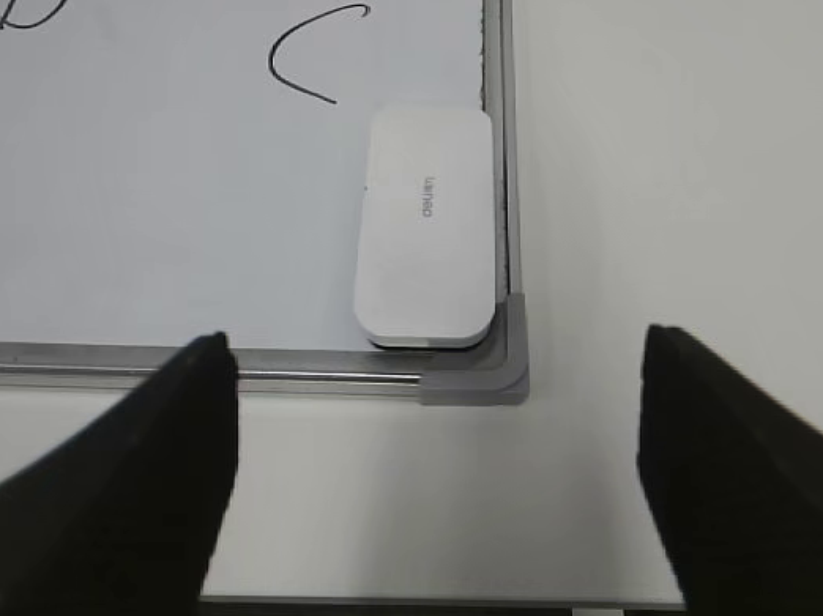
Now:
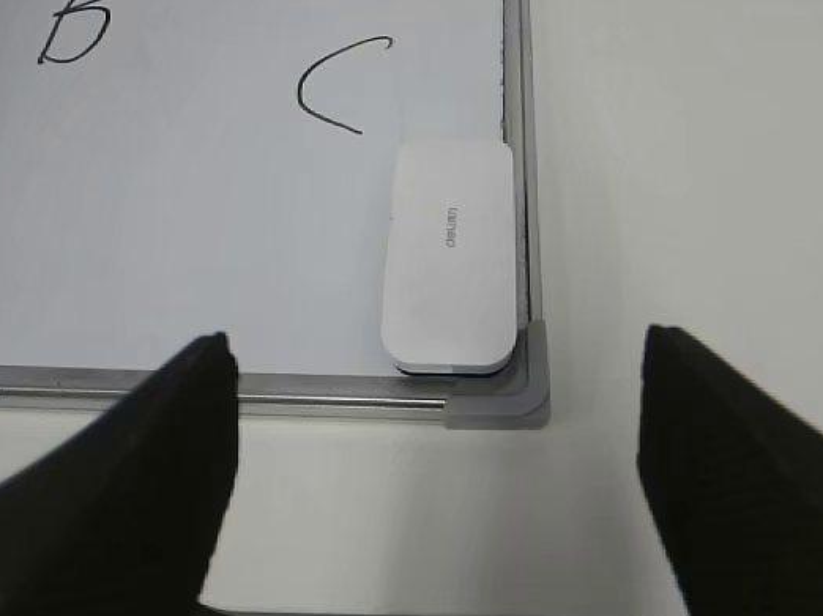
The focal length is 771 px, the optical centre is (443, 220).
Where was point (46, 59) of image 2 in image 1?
[6, 24]
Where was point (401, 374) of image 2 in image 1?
[374, 348]
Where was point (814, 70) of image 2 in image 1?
[800, 42]
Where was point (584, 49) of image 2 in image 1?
[566, 19]
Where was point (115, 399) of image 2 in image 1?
[81, 379]
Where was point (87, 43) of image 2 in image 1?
[50, 8]
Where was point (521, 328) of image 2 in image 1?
[499, 301]
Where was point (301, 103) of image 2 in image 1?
[274, 71]
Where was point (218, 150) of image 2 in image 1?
[186, 119]
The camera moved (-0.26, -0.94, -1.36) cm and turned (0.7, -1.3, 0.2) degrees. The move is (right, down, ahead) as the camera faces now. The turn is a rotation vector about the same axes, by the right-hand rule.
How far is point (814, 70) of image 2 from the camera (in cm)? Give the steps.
Same point in image 1: (800, 42)
Lens distortion: small
With the camera's turn undone = (800, 42) rotated by (-0.7, 1.3, -0.2) degrees = (820, 49)
Disparity in y = 49 - 70 = -21 px
Pixels from centre = 49 - 220 = -171 px
Depth = (focal length · move down - pixels from centre · move ahead) / disparity = (771 · (-0.94) - (-171) · (-1.36)) / (-21) = (-724.74 - 232.56) / (-21) = -957.3 / (-21) = 45.6 cm
